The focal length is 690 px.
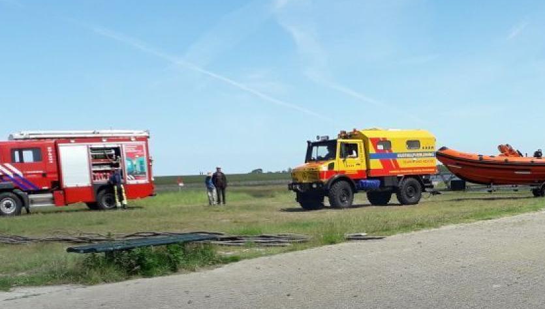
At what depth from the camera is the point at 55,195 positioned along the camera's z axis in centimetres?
2794

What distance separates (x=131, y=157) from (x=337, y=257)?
19.9m

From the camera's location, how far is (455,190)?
31.2 metres

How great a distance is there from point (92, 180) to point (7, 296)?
20275 millimetres

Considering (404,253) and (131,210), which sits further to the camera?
(131,210)

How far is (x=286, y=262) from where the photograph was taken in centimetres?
1075

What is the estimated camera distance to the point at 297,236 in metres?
13.8

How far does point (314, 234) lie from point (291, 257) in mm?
3109

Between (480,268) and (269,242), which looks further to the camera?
(269,242)

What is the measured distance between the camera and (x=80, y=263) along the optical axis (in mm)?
10239

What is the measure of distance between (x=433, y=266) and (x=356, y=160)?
16.0m

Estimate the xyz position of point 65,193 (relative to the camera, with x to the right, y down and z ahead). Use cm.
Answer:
(-834, 160, 2814)

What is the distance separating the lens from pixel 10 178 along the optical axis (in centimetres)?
2702

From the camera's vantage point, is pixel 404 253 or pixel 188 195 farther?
pixel 188 195

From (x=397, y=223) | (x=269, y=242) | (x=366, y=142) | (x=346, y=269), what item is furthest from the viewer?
(x=366, y=142)

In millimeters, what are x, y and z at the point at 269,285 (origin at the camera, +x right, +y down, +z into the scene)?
(-42, 1686, 8858)

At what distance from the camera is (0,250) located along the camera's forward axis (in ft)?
47.1

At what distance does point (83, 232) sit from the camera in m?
17.7

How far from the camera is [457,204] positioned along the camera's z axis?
25.3m

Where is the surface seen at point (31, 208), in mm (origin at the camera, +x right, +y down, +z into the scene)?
(-9521, 2133, 27610)

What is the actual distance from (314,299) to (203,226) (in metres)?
11.2

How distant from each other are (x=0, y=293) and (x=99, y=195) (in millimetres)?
20025

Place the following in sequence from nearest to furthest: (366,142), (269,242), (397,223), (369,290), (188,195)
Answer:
(369,290) → (269,242) → (397,223) → (366,142) → (188,195)
